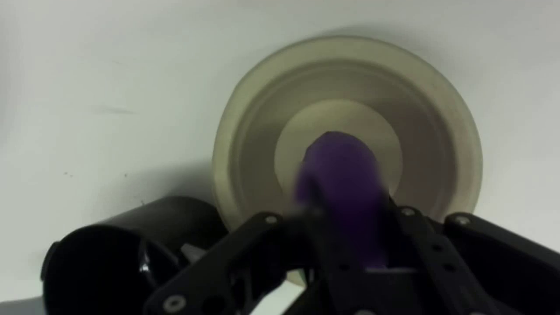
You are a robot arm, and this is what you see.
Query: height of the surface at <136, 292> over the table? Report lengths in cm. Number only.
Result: 3.2
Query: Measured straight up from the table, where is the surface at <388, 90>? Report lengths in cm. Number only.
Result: 1.5
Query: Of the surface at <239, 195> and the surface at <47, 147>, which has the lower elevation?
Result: surface at <47, 147>
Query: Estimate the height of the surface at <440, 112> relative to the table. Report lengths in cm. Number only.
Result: 3.3
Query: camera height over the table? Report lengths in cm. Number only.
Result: 22.5
